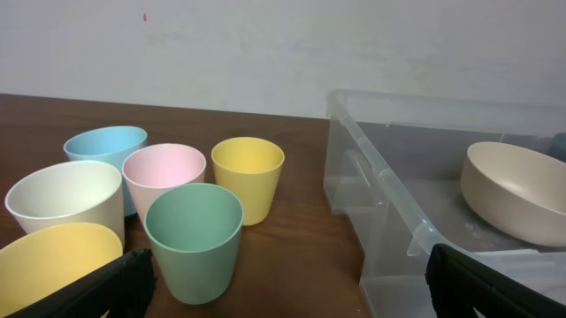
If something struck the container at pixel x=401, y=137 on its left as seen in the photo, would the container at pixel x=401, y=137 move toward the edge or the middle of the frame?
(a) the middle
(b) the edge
(b)

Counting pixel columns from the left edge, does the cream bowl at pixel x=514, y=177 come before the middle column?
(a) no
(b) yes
(a)

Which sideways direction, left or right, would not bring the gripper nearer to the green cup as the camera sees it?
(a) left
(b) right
(b)

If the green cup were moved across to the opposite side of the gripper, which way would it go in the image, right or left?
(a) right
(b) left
(a)

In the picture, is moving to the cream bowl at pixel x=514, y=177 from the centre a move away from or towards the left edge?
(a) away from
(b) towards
(a)

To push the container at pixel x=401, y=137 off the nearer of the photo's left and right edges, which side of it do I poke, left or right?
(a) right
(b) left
(b)

